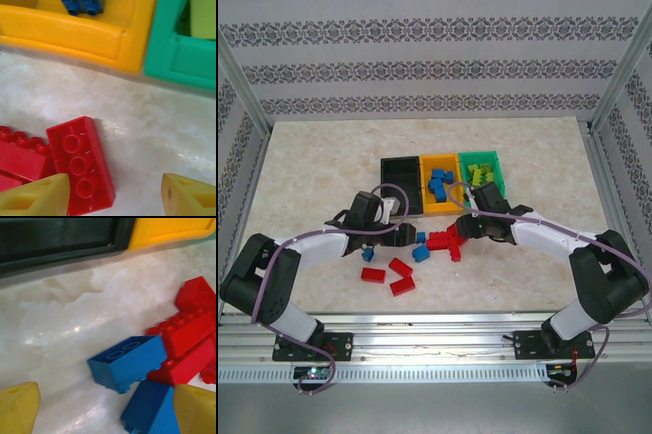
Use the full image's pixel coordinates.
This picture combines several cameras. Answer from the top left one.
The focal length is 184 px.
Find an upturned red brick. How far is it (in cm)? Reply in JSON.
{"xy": [81, 164], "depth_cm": 12.7}
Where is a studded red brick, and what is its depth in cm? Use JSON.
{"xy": [5, 155], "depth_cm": 12.7}
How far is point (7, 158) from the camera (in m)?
0.127
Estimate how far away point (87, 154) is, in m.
0.128
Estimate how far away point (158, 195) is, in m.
0.139
